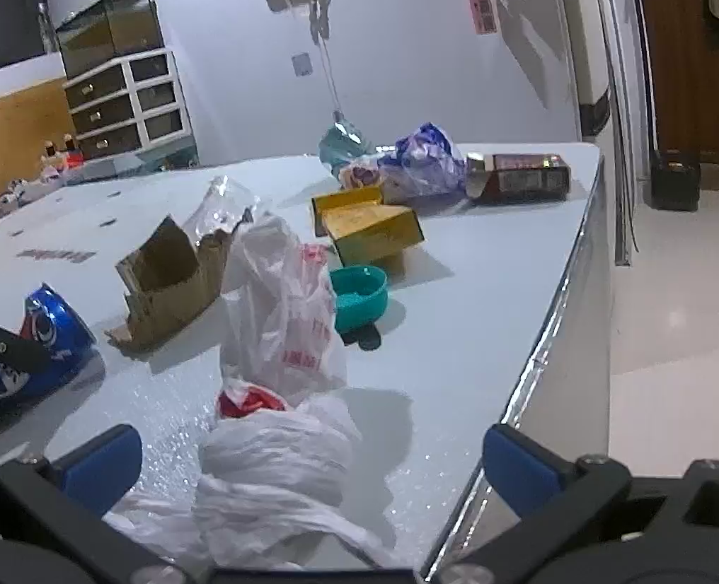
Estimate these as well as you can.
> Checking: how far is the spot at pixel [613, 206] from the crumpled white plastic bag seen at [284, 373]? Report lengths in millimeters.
1622 millimeters
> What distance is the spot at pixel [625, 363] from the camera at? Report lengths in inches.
53.3 inches
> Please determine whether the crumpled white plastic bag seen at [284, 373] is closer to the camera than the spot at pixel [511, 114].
yes
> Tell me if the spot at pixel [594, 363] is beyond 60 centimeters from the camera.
no
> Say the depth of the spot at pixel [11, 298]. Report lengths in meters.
0.488 meters
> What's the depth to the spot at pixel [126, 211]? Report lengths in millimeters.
726 millimeters
